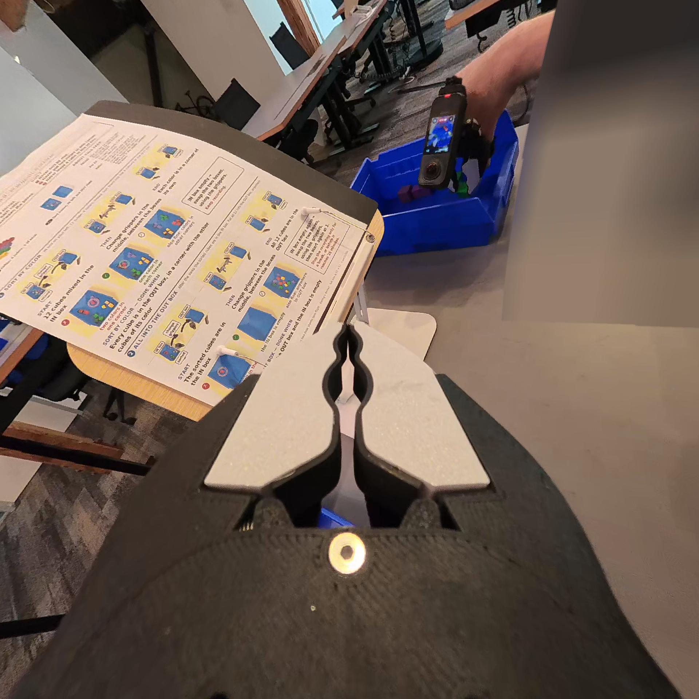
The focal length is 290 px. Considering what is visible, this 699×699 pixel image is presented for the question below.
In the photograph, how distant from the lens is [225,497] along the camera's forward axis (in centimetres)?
6.1

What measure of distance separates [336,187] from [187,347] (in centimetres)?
27.7

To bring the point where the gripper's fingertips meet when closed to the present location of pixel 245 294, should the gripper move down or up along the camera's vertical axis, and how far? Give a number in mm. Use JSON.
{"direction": "up", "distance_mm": 50}

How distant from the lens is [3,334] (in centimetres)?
126.5

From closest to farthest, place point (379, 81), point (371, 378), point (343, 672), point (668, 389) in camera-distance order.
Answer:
point (343, 672), point (371, 378), point (668, 389), point (379, 81)

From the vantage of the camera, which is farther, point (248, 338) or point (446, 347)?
point (446, 347)

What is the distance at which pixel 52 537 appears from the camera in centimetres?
218.9

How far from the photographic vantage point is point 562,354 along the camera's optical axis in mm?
351

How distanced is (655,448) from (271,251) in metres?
0.435

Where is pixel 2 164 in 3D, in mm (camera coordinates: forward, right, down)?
(2934, -3477, -1856)

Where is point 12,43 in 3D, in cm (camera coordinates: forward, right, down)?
(463.7, -533.3, -483.3)

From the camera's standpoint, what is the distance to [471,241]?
49.2 cm

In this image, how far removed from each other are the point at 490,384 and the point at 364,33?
338.8 centimetres

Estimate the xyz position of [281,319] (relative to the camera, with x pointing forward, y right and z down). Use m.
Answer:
(0.325, -0.075, -0.034)

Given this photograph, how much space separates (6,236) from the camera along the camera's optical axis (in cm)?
31.3

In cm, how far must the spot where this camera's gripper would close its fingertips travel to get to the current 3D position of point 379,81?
470.5

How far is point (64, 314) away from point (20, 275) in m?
0.071

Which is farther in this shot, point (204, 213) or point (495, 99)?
point (495, 99)

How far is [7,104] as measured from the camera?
2.934 m

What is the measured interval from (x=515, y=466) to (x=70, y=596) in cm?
281.3

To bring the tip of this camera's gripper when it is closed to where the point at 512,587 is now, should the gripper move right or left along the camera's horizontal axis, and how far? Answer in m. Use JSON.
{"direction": "right", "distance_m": 0.025}

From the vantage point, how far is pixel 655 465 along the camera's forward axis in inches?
10.54

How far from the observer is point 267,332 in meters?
0.317

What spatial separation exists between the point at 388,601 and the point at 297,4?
5053 mm

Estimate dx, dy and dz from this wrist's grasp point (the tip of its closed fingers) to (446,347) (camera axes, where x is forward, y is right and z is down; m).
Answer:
(0.290, 0.144, 0.007)

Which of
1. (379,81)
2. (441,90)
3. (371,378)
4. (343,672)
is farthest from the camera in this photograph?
(379,81)

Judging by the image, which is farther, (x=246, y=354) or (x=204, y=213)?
(x=204, y=213)
